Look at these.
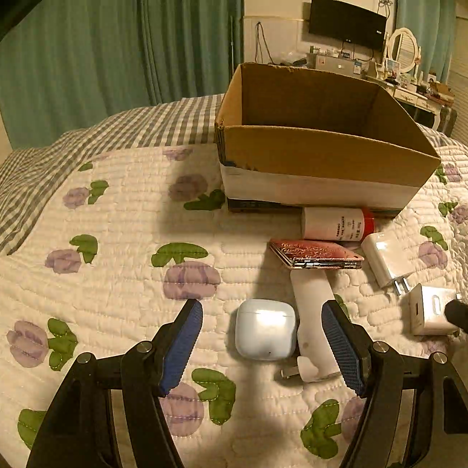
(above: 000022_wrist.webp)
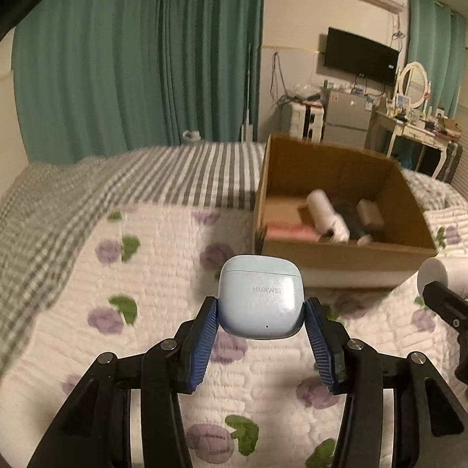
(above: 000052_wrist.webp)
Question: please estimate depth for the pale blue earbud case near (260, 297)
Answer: 107 millimeters

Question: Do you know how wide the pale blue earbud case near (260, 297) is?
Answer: 45 millimeters

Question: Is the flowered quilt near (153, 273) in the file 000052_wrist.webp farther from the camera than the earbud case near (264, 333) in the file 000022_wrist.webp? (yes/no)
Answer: Yes

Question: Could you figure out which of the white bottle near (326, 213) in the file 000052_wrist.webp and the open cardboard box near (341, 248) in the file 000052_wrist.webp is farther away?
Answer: The white bottle

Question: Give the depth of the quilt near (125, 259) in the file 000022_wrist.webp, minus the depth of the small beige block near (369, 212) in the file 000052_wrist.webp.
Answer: -153 millimeters

